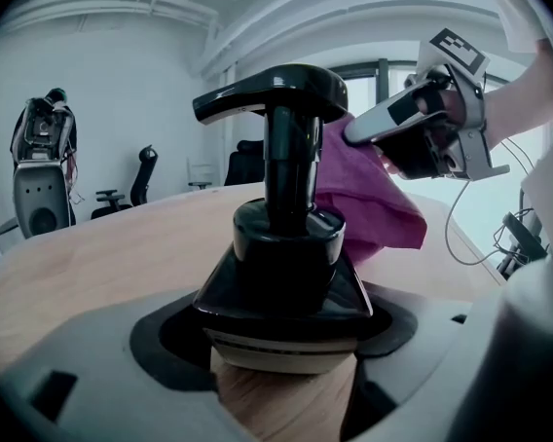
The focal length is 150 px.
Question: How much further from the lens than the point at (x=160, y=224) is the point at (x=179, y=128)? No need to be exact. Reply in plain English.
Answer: It's 4 ft farther away.

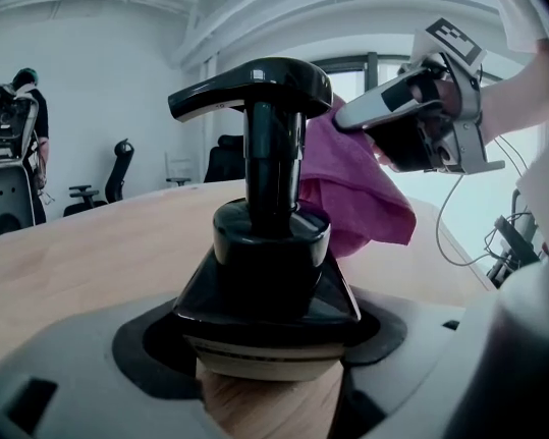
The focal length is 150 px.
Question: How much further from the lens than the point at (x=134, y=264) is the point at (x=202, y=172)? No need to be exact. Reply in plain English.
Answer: It's 5 ft farther away.

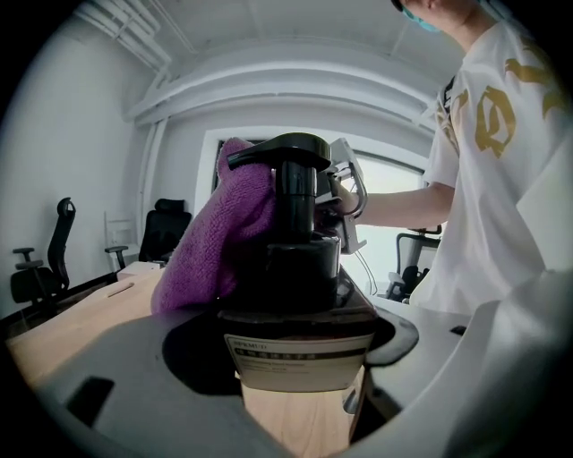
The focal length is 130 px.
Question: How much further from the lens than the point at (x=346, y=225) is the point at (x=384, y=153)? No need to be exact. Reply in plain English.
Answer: It's 3 ft farther away.

